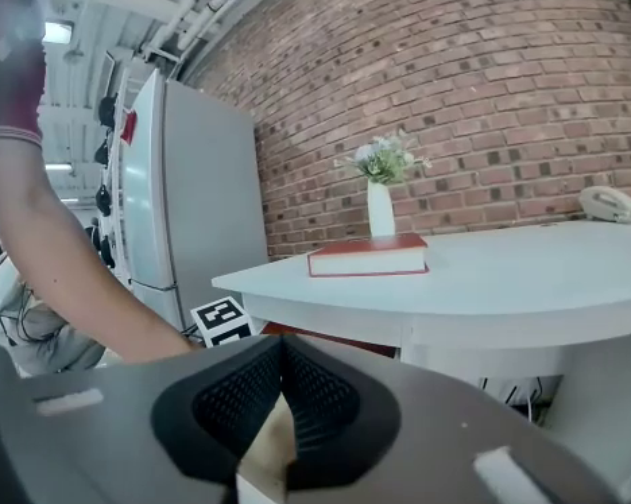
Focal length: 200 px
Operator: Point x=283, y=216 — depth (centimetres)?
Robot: 101 centimetres.
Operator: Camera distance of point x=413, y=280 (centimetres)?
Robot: The depth is 23 centimetres.
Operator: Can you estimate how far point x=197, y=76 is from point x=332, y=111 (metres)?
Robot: Best guess: 1.61 metres.
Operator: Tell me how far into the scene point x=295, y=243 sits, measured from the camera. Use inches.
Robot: The camera is 39 inches from point x=295, y=243.
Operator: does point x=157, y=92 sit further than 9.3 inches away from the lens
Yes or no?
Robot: Yes
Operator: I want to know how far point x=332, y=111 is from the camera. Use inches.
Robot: I'd estimate 31 inches.
